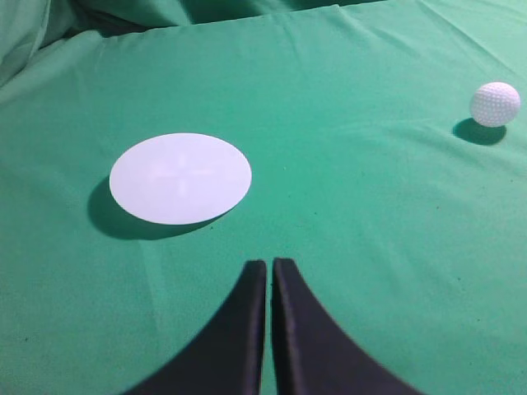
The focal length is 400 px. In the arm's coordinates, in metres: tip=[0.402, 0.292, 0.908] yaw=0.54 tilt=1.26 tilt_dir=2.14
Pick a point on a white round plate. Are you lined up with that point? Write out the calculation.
White round plate: pixel (179, 178)
Where the gripper would land if lowered vertically: below the image
Error right in the image ≈ -0.083 m
Error up in the image ≈ 0.199 m
Image right, in the arm's axes = (cos(yaw), sin(yaw)) = (cos(0.54), sin(0.54)) = (0.858, 0.514)
Image up, in the arm's axes = (-sin(yaw), cos(yaw)) = (-0.514, 0.858)
Move = error right × image right + error up × image up = -0.083 × (0.858, 0.514) + 0.199 × (-0.514, 0.858) = (-0.173, 0.128) m
Target = tip + move = (0.402, 0.292) + (-0.173, 0.128) = (0.229, 0.420) m
Length of the move = √((-0.173)² + 0.128²) = 0.215 m
Lined up (within 0.02 m)? 0.215 ≥ 0.02, so no
